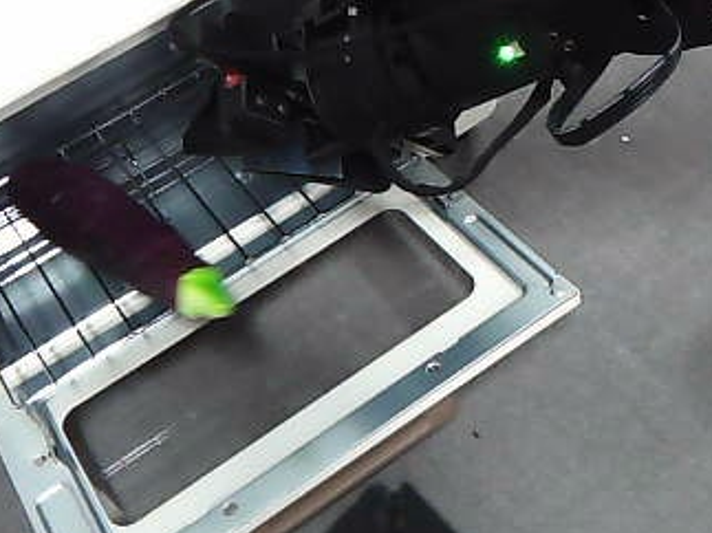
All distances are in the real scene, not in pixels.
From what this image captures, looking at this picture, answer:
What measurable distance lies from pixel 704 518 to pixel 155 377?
0.317m

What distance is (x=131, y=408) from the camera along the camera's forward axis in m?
0.584

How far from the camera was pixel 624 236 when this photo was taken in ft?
1.900

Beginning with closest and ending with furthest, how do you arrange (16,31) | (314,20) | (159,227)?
(314,20)
(16,31)
(159,227)

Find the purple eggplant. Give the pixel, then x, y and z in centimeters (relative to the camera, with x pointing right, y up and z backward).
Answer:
(100,223), at (-13.6, 2.3, -54.1)

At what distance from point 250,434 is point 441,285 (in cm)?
14.2

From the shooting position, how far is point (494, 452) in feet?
1.680

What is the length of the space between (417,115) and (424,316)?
0.177 m

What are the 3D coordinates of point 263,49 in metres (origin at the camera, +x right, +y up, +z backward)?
(-0.042, 0.099, -0.463)

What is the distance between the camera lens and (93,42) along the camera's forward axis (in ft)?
1.488

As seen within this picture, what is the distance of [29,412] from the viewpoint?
1.759 ft

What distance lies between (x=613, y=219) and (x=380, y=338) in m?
0.156

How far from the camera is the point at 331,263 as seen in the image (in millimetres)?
620

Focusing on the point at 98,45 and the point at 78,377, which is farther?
the point at 78,377

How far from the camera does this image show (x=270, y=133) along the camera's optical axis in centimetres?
47.8

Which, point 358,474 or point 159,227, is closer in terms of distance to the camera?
point 358,474

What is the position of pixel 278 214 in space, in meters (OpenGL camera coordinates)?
(-0.045, 0.030, -0.591)

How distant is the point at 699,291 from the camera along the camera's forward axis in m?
0.543
